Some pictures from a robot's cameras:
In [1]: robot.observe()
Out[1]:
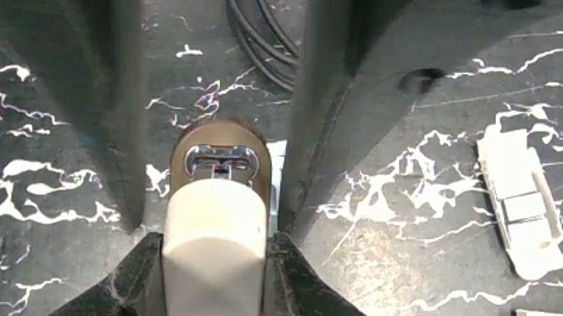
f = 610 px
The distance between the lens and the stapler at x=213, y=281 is 13.0 cm.
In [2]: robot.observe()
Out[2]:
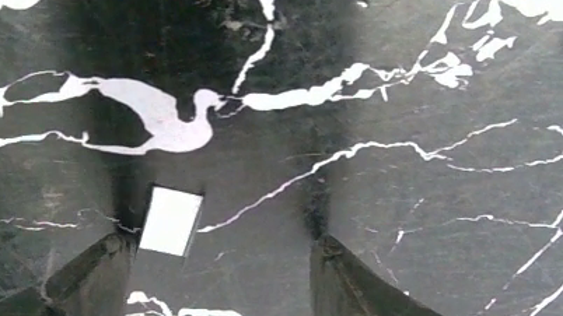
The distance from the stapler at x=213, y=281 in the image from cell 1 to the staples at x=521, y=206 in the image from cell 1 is 26.9 cm.
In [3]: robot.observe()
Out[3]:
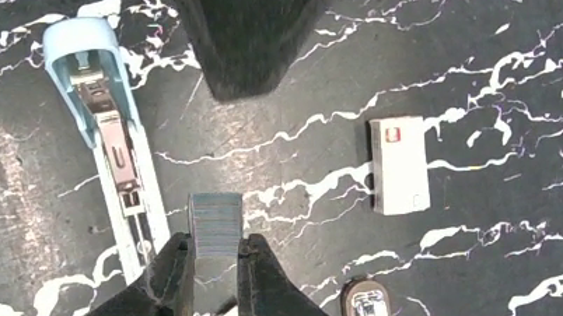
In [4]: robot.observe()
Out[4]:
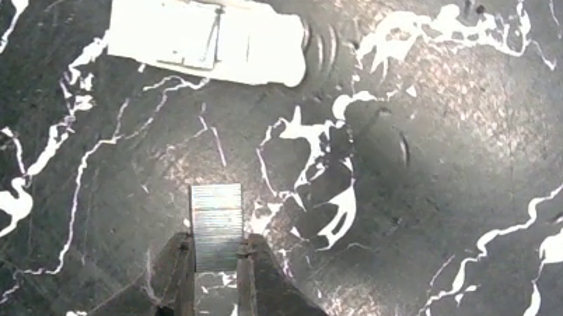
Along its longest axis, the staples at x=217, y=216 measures 2.1 cm.
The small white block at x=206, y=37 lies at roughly 24.4 cm from the camera.
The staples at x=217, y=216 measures 1.3 cm across.
